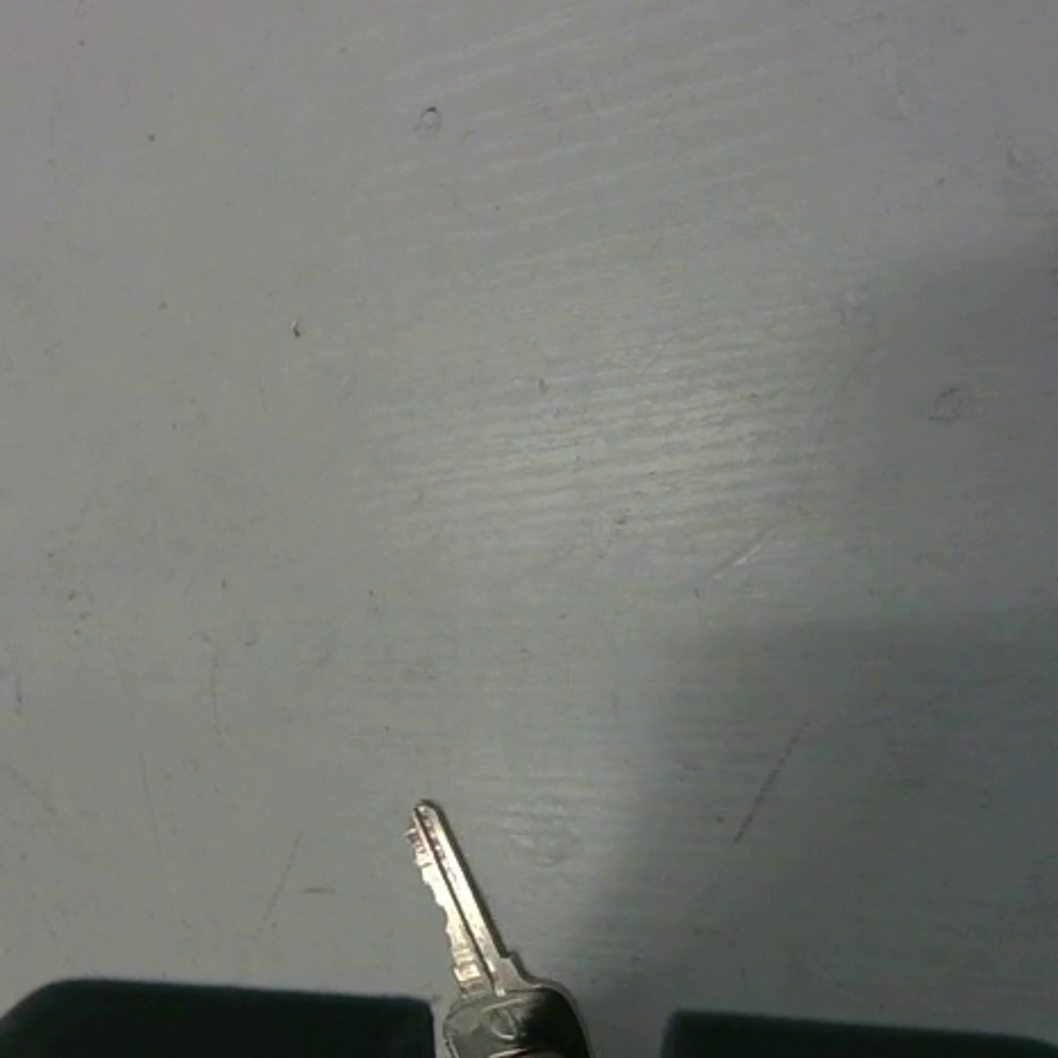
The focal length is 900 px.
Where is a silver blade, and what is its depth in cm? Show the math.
Location: (482, 963)
Opposite edges: (413, 821), (494, 991)
Size in the image = √((494 − 413)² + (991 − 821)²) = 188 px
Real size ≈ 3.2 cm
Depth = focal length × real size ÷ size in the image = 900 × 3.2 ÷ 188 = 15.3 cm
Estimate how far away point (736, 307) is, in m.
0.109
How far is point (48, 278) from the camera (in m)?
0.148
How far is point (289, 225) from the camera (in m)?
0.129
